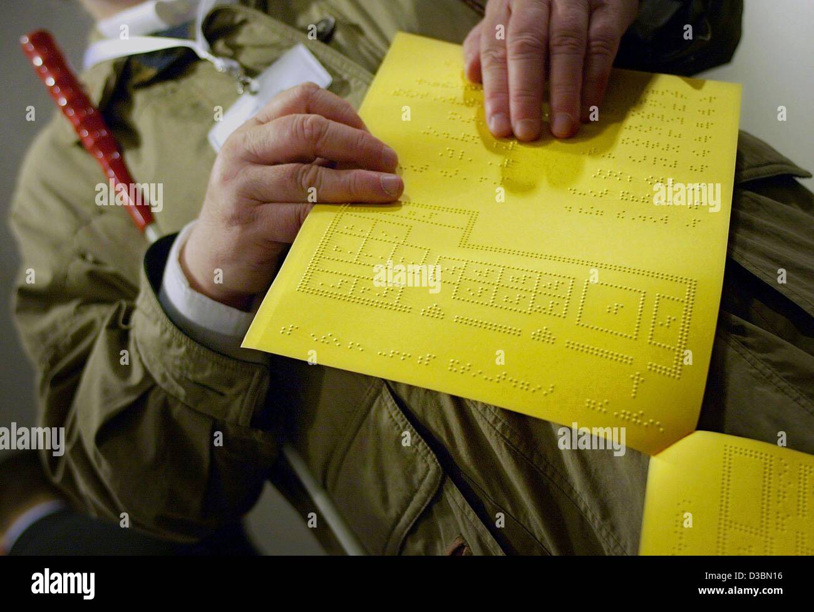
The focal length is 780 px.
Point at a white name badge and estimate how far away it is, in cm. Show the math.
Position in the image: (268, 88)
Endpoints: (208, 137), (314, 57)
Apparent size = √((314 - 208)² + (137 - 57)²) = 133 px
True size ≈ 8.9 cm
Distance from the camera = focal length × true size / apparent size = 780 × 8.9 / 133 = 52.2 cm
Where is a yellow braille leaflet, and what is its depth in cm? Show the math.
Position in the image: (525, 254)
Endpoints: (281, 270), (724, 241)
Apparent size = √((724 - 281)² + (270 - 241)²) = 444 px
True size ≈ 22.4 cm
Distance from the camera = focal length × true size / apparent size = 780 × 22.4 / 444 = 39.4 cm
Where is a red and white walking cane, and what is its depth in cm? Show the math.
Position in the image: (86, 123)
Endpoints: (31, 33), (156, 238)
Apparent size = √((156 - 31)² + (238 - 33)²) = 240 px
True size ≈ 17.3 cm
Distance from the camera = focal length × true size / apparent size = 780 × 17.3 / 240 = 56.2 cm
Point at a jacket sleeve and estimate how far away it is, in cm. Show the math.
Position in the image: (128, 365)
Endpoints: (27, 156), (209, 530)
Apparent size = √((209 - 27)² + (530 - 156)²) = 416 px
True size ≈ 26.5 cm
Distance from the camera = focal length × true size / apparent size = 780 × 26.5 / 416 = 49.7 cm
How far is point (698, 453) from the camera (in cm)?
34.5
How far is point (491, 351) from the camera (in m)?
0.368
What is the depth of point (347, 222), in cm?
41.1
